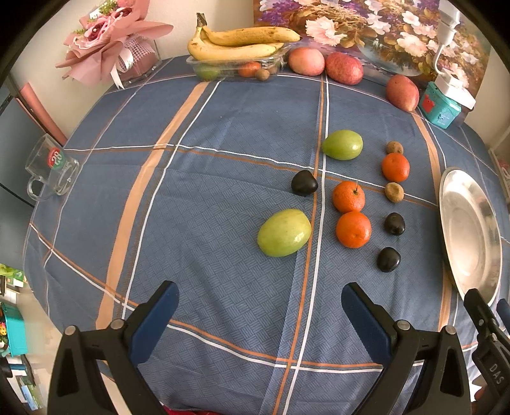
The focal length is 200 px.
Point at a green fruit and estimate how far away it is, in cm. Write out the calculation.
Position in the image: (284, 234)
Edge pixels: (262, 250), (306, 216)
Span in the image = √((306 − 262)² + (250 − 216)²) = 56 px
Physical span ≈ 4.8 cm
Depth = focal length × physical span / span in the image = 200 × 4.8 / 56 = 17.1 cm
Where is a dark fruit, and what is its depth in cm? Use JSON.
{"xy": [388, 258], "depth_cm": 16.3}
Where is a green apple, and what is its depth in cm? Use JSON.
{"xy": [207, 72], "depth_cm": 27.7}
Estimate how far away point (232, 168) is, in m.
0.221
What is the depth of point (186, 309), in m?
0.170
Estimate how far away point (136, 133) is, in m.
0.260
